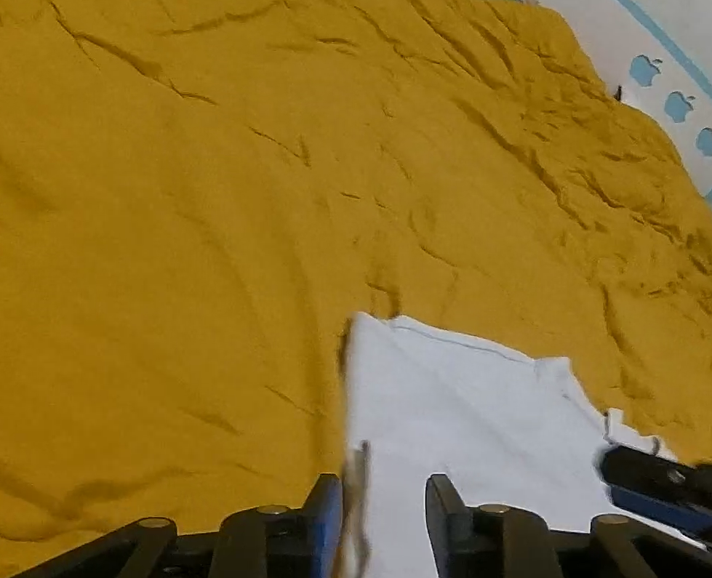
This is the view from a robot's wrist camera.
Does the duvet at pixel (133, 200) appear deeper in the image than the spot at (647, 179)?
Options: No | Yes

No

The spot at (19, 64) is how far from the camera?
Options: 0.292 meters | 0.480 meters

0.292 meters

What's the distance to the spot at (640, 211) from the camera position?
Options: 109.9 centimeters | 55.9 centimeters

109.9 centimeters

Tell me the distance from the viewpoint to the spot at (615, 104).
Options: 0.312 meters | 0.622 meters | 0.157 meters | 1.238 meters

1.238 meters

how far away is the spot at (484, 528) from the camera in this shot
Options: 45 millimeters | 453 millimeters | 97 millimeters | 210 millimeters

97 millimeters

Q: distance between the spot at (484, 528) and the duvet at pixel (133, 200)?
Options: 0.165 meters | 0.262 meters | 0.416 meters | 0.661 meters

0.262 meters

